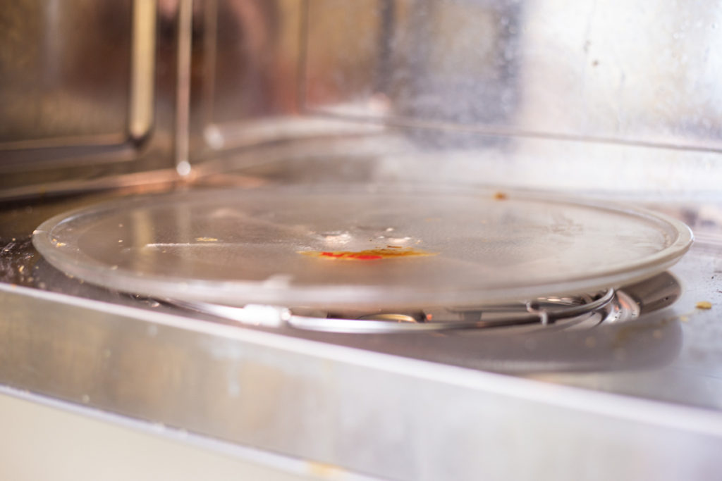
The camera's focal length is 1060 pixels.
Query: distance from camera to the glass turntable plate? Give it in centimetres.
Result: 44.0 cm
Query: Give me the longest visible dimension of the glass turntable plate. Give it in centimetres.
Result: 27.0 cm
